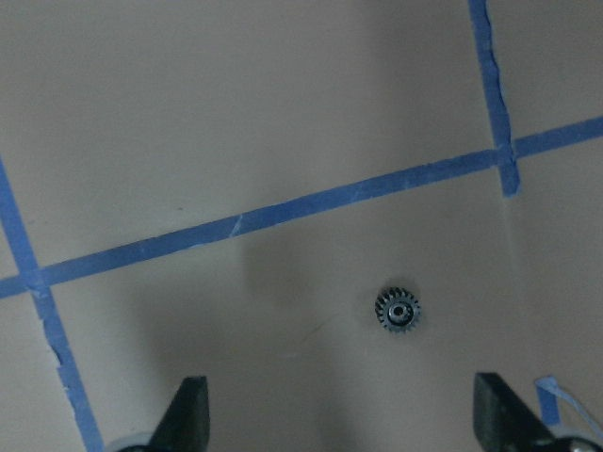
**Question:** In the image seen by the wrist camera, must the arm shift upward or downward to aim at the bearing gear?
**Answer:** up

**Question:** The bearing gear, relative to the gripper: left side or right side?
**Answer:** right

**Question:** if the hand moves 2 inches straight ahead, does it still fall short of the bearing gear
Answer yes or no.
**Answer:** Yes.

